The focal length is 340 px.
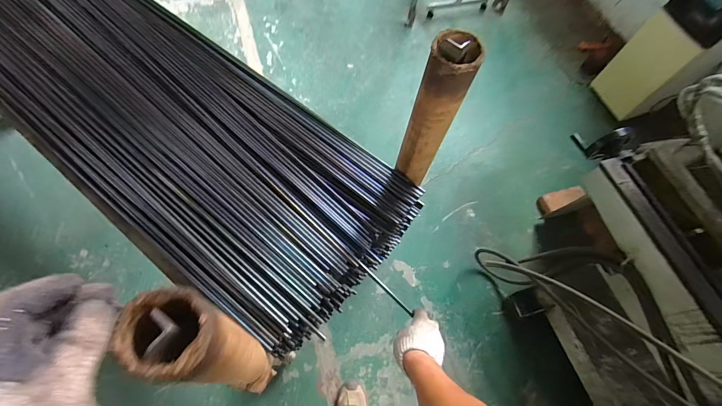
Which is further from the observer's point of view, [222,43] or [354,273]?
[222,43]

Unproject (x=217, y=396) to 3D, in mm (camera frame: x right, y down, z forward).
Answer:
(-516, 697, 1209)

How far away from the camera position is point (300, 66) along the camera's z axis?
6.380ft

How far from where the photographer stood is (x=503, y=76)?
2.06 metres

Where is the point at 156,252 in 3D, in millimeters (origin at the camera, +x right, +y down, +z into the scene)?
(-491, 120, 803)

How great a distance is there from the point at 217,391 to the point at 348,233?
0.87 m

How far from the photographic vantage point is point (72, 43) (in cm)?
102.0

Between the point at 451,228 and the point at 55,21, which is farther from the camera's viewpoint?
the point at 451,228

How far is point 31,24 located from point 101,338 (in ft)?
4.32

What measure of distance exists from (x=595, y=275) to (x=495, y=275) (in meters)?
0.36

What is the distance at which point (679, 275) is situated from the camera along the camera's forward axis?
94.4 cm

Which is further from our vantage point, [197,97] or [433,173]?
[433,173]

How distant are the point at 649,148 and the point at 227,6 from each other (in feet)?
7.60

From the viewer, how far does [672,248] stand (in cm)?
95.6

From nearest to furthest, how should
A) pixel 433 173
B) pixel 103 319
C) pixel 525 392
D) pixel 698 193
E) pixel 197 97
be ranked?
pixel 103 319
pixel 197 97
pixel 698 193
pixel 525 392
pixel 433 173

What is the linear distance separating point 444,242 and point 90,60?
1424 mm

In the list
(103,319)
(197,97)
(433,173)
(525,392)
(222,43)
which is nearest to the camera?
(103,319)

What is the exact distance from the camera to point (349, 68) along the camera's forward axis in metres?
1.98

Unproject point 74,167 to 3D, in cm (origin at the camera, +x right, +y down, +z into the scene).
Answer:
(-75.7, -9.3, 88.5)

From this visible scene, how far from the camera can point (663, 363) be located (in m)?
1.04

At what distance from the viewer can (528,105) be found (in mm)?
1903

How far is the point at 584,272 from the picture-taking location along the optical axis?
1224 millimetres

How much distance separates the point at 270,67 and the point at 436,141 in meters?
1.51
